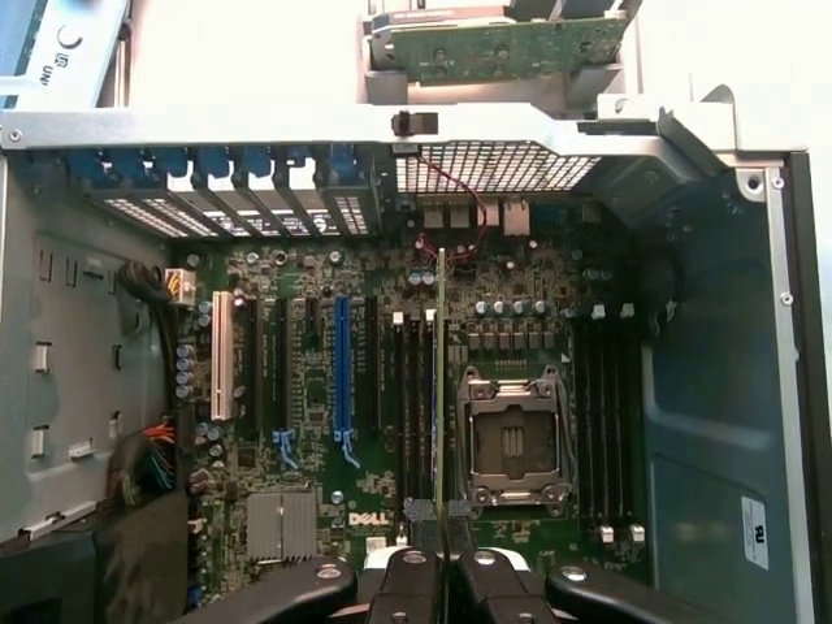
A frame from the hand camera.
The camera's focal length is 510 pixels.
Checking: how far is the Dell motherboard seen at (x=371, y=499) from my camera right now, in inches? approximately 13.7 inches
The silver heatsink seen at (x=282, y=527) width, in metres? approximately 0.045 metres
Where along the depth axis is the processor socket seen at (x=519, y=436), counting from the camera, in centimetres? approximately 35.2 centimetres
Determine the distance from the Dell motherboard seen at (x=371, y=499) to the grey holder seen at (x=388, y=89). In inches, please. approximately 11.3 inches
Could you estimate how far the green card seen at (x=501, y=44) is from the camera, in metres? approximately 0.329 metres
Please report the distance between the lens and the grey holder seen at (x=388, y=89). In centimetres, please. approximately 36.4 centimetres
